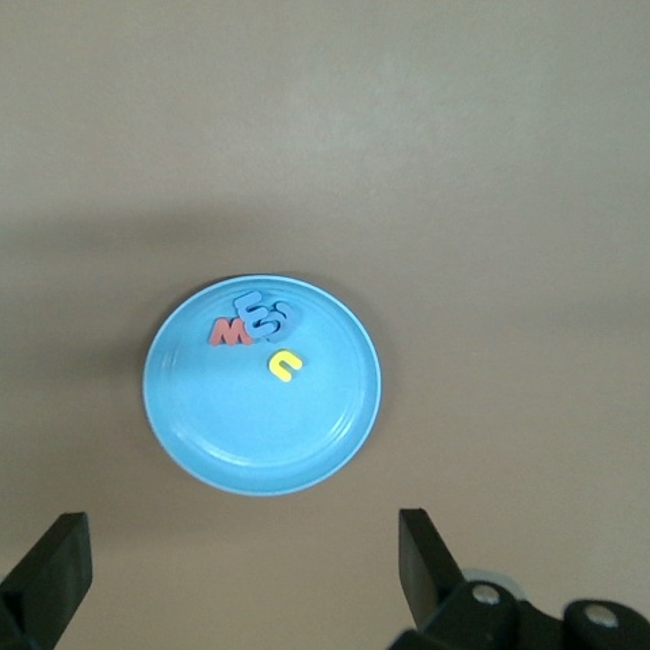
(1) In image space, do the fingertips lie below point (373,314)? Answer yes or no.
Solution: yes
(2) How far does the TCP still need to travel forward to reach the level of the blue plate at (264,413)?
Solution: 30.0 centimeters
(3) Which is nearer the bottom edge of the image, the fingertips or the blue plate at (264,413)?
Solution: the fingertips
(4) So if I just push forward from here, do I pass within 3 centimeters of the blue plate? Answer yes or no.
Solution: no
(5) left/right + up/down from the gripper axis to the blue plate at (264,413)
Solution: left: 0.1 centimeters and down: 5.2 centimeters
